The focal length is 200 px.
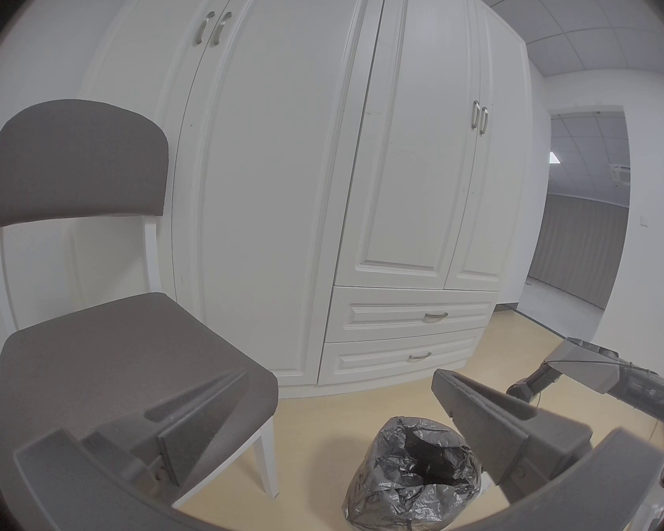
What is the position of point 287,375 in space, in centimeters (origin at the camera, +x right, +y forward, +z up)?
(-14.1, 58.2, -34.4)

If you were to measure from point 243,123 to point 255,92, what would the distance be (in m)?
0.078

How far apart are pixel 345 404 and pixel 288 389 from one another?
21.5 cm

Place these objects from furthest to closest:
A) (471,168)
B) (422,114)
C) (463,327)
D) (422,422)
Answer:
1. (463,327)
2. (471,168)
3. (422,114)
4. (422,422)

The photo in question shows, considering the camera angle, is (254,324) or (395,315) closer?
(254,324)

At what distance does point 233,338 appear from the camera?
1.647ft

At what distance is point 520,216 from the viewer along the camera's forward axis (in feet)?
2.175

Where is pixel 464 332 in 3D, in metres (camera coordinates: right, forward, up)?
(0.577, 0.761, -0.292)

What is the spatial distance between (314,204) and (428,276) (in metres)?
0.416

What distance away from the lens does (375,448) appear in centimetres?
29.4

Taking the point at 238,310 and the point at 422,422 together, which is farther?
the point at 238,310

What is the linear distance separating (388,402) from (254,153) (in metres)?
0.890

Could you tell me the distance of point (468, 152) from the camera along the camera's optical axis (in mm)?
516

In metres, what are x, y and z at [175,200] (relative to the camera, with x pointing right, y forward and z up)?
(-0.344, 0.373, 0.145)

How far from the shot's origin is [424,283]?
612 millimetres

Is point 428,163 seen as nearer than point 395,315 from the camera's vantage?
Yes

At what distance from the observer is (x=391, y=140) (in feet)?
1.488

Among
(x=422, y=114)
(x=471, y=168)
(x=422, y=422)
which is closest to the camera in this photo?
(x=422, y=422)

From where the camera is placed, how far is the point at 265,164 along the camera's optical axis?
0.404 metres

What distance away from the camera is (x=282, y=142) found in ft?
1.306

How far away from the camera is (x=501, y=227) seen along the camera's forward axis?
2.118 ft

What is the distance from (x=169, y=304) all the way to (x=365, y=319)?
49.7 cm

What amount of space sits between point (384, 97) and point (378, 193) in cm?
25.2
